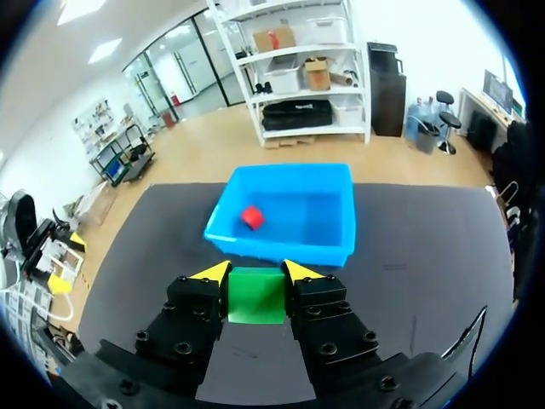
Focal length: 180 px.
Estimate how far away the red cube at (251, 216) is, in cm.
33.7
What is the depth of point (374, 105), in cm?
139.0
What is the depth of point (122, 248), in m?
0.41
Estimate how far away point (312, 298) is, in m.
0.07
